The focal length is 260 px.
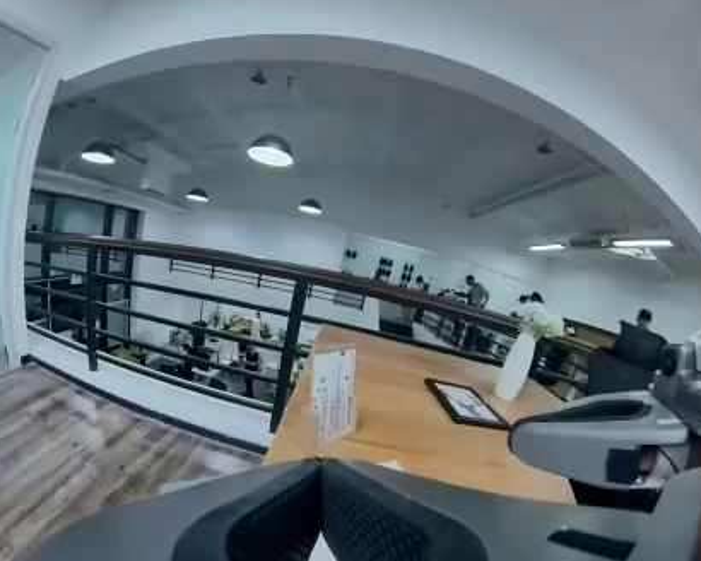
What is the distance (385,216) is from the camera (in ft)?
20.56

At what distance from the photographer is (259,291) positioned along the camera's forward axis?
670.1cm

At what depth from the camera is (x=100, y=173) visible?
342.6 cm

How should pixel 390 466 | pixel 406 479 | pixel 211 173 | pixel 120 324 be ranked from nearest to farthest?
1. pixel 406 479
2. pixel 390 466
3. pixel 120 324
4. pixel 211 173

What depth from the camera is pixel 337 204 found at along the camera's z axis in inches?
243.26

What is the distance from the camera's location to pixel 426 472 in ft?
1.00

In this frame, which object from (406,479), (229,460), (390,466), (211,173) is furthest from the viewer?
(211,173)

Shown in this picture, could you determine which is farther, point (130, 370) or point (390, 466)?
point (130, 370)

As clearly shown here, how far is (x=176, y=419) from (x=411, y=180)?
5.84 metres

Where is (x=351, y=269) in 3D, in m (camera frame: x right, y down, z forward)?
(0.027, -0.308, 7.140)

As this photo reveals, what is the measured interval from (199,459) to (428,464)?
119.8 centimetres

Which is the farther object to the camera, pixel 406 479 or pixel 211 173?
pixel 211 173

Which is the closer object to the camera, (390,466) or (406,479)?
(406,479)

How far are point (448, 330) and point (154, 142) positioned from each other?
23.497 ft

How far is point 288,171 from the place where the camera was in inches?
231.12

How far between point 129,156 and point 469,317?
542.0cm

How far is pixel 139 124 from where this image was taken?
3.60 metres

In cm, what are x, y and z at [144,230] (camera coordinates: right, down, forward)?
(-536.0, -160.0, 571.7)

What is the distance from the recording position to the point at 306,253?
6503 mm

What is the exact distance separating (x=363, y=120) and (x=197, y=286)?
19.100 feet

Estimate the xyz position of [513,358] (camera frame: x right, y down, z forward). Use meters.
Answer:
(0.509, 0.217, 0.718)

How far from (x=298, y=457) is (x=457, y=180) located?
580.9 cm

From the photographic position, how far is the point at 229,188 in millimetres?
5912
